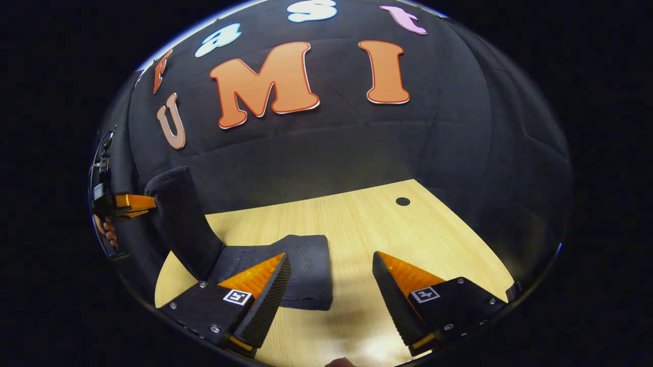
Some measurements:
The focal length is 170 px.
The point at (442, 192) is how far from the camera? 646 mm
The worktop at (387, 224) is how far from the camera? 462 mm
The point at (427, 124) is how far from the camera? 481 mm
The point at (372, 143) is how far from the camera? 529 mm
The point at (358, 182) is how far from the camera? 628 mm
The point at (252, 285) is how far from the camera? 85 mm
